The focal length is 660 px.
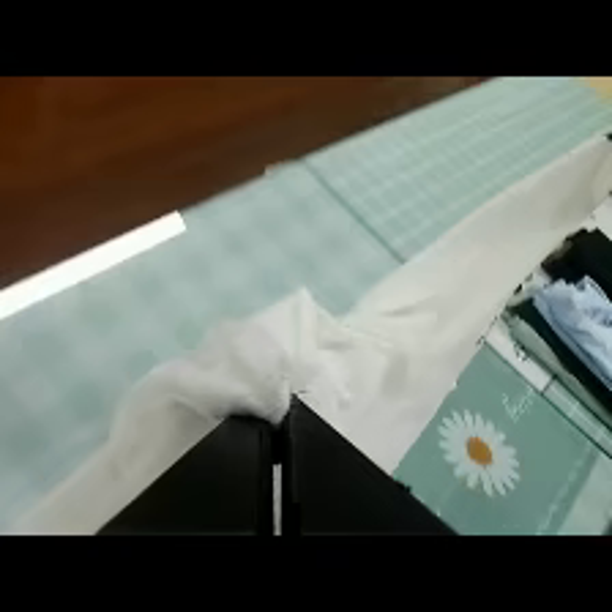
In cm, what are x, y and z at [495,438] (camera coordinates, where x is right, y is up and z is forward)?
(28.9, -16.8, 90.1)

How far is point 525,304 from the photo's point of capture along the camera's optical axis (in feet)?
3.54

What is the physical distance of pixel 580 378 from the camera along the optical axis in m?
1.03

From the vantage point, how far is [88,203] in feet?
2.91

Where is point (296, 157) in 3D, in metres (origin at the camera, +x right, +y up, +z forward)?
(0.020, 0.276, 1.135)

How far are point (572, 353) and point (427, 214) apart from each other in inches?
13.55

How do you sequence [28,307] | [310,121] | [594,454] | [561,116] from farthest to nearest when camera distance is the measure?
[561,116]
[310,121]
[594,454]
[28,307]

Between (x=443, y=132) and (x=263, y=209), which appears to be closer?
(x=263, y=209)

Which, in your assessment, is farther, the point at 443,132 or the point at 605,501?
the point at 443,132

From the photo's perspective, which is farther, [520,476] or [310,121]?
[310,121]

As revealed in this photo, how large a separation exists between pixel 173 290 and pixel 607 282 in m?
0.76

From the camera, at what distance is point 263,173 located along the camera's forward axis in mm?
1082

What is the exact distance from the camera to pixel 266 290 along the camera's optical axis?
0.92 metres

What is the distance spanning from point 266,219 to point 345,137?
0.34 metres

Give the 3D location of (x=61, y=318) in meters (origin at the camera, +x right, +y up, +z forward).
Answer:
(-0.262, -0.002, 0.770)

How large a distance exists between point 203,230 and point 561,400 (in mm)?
596

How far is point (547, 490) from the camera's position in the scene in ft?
2.87

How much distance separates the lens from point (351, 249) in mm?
1037

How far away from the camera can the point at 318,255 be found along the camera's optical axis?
1.00 m

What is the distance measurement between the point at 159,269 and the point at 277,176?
31.9 cm

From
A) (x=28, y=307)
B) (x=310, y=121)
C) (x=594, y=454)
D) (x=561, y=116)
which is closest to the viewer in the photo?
(x=28, y=307)

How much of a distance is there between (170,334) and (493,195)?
79.1 centimetres

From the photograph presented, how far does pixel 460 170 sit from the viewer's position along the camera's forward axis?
1.32m
